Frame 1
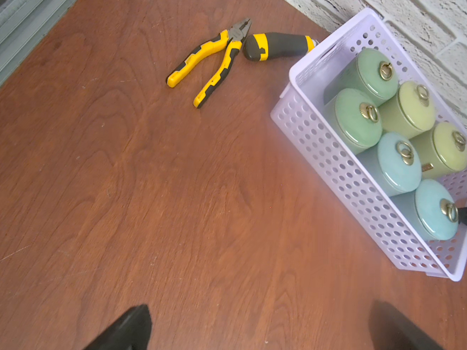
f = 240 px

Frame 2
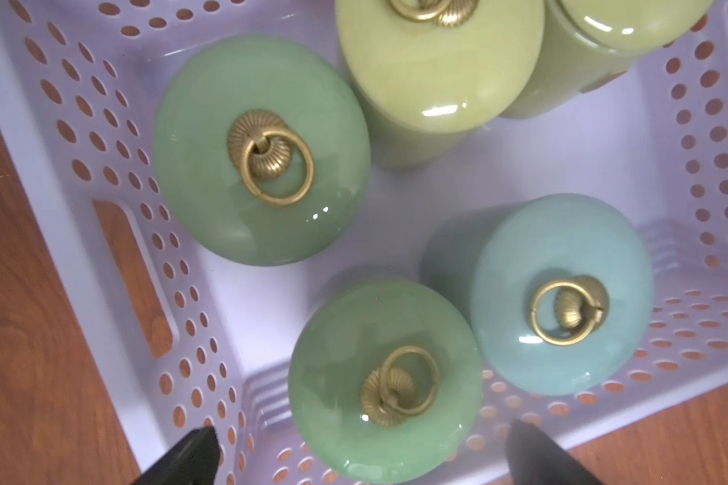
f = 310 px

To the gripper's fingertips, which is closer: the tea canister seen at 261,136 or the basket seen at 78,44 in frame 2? the tea canister
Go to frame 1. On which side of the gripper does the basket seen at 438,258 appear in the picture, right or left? right
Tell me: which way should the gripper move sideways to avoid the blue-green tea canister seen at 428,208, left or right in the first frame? left
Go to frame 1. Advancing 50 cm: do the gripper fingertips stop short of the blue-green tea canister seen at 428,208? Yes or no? no
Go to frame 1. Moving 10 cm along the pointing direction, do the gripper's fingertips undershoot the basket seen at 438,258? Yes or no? yes
